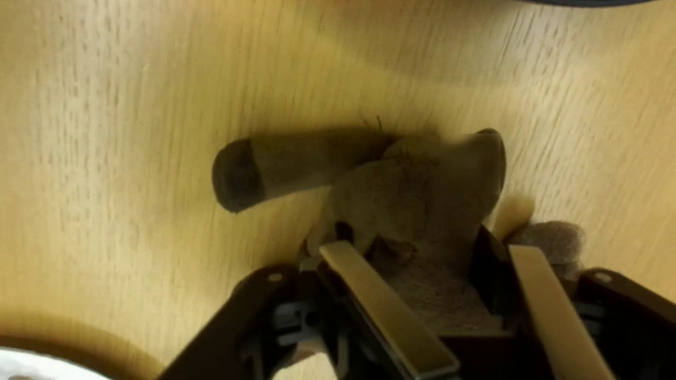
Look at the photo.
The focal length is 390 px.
[INFO] Euclidean the brown toy moose seen at [422, 195]–the surface at [640, 257]: 15.7 centimeters.
[INFO] viewer distance to the surface at [301, 325]: 11.5 centimeters.
[INFO] the surface at [563, 60] vs the brown toy moose seen at [422, 195] closest: The brown toy moose seen at [422, 195].
[INFO] excess range of the surface at [161, 32] relative to the surface at [556, 300]: 5.9 centimeters.
